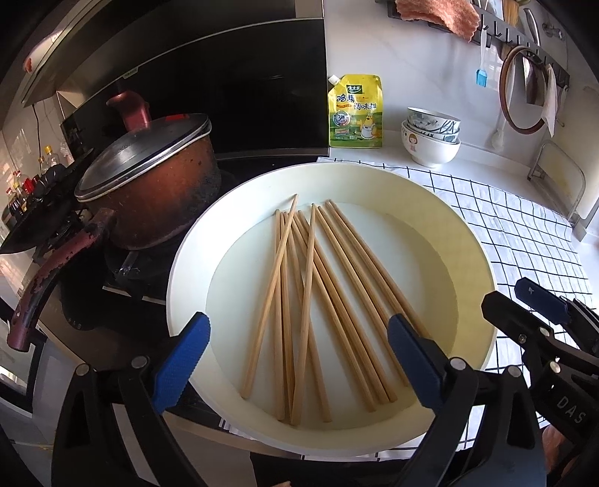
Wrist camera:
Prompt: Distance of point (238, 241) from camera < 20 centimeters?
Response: No

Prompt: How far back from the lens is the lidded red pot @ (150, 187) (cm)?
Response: 17.7

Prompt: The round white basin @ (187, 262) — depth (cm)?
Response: 19.5

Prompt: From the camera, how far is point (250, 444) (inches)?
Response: 5.7

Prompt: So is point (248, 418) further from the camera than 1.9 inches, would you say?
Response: Yes

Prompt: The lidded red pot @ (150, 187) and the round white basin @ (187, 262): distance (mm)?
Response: 81

